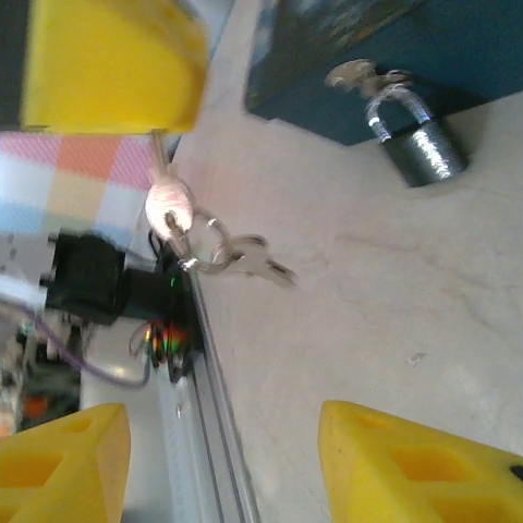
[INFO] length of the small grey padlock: 4.9 cm
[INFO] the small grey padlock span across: 2.6 cm
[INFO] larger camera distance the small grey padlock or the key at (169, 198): the small grey padlock
